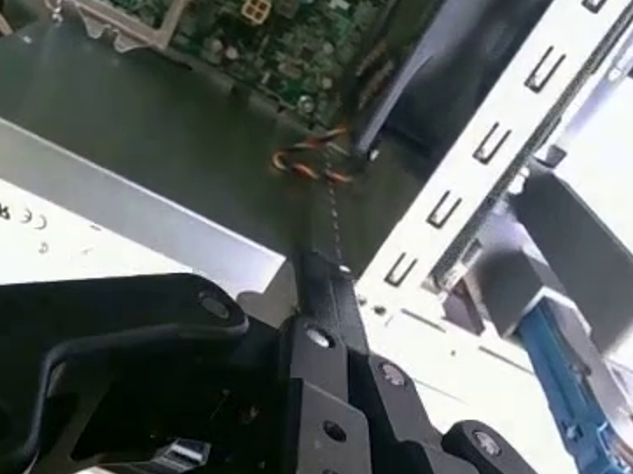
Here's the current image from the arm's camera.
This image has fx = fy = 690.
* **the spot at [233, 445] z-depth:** 0.105 metres
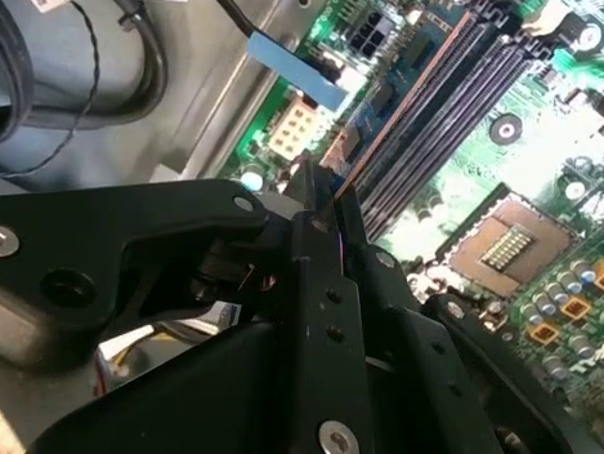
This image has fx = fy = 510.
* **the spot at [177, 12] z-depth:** 0.177 metres
